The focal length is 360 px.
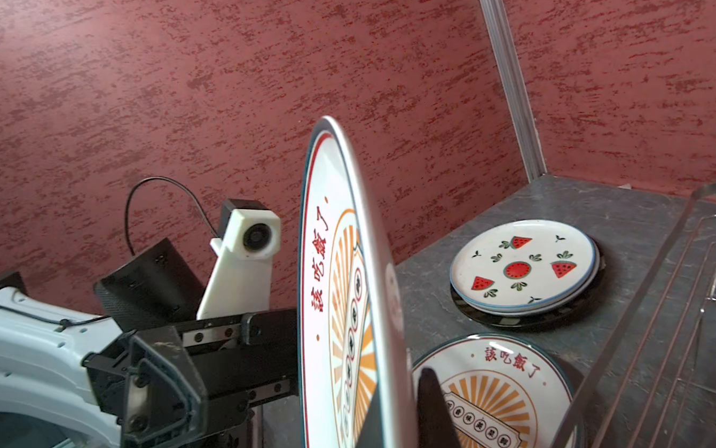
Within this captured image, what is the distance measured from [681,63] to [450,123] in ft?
1.371

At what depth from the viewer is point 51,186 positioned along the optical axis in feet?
2.063

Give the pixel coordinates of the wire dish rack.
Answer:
(635, 303)

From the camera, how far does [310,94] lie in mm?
690

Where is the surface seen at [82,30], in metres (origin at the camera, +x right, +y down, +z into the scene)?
(-0.420, -0.282, 0.586)

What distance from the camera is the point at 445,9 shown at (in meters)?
0.719

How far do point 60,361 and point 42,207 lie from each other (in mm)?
360

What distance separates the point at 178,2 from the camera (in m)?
0.605

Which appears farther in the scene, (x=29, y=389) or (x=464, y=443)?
(x=29, y=389)

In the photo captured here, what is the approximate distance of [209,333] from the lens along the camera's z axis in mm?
275

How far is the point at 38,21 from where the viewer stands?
0.572 meters

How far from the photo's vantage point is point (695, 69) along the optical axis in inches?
17.32

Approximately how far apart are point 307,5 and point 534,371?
658mm

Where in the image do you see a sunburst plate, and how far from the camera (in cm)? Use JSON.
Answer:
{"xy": [333, 319], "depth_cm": 19.5}

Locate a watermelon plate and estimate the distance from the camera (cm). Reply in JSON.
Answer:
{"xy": [521, 267], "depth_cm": 51.4}

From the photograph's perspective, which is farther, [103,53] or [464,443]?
[103,53]

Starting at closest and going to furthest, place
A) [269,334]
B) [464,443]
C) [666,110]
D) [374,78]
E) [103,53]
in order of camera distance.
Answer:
[269,334]
[464,443]
[666,110]
[103,53]
[374,78]

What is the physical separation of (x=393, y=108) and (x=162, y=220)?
0.473 m

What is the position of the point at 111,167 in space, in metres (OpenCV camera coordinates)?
(-0.400, -0.091, 0.641)

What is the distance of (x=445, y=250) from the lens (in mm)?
718
